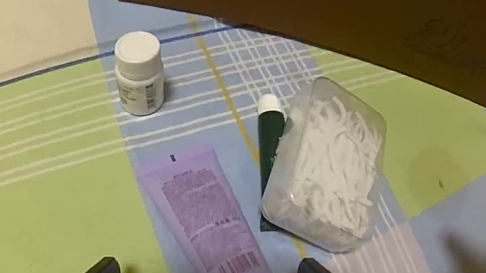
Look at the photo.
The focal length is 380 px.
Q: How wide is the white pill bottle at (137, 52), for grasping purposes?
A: roughly 2.6 centimeters
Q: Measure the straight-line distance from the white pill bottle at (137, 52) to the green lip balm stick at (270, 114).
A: approx 8.3 centimeters
